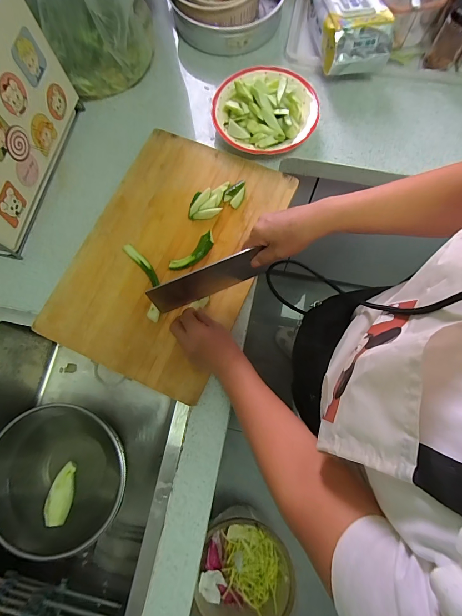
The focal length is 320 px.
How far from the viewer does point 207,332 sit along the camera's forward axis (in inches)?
18.77

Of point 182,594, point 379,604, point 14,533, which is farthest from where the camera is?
point 14,533

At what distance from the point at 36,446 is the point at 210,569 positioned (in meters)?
0.678

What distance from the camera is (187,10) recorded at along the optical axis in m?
0.656

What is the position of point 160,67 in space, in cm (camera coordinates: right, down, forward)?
(-15.6, -53.2, 70.1)

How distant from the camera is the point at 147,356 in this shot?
20.67 inches

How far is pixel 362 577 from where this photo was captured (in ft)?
0.628

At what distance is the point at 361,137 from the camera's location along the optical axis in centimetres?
64.6

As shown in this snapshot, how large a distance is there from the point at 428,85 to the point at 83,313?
2.758ft

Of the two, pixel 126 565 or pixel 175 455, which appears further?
pixel 126 565

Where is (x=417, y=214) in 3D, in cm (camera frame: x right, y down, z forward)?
(21.4, -10.8, 36.4)

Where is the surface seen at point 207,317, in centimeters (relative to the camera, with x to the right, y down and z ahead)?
(-3.9, 1.5, 51.9)

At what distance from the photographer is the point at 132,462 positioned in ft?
2.223

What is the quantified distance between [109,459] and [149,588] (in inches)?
8.78

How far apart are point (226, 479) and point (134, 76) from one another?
1.258m

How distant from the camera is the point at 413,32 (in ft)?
2.352

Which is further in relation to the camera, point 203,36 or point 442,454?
point 203,36

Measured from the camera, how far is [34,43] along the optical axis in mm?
510

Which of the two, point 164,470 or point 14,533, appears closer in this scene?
point 164,470

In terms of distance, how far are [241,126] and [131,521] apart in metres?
0.936

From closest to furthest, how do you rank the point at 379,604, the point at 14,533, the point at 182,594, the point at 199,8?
the point at 379,604 → the point at 182,594 → the point at 14,533 → the point at 199,8

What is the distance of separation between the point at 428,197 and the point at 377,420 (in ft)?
0.887

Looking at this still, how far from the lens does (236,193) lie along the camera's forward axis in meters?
0.586
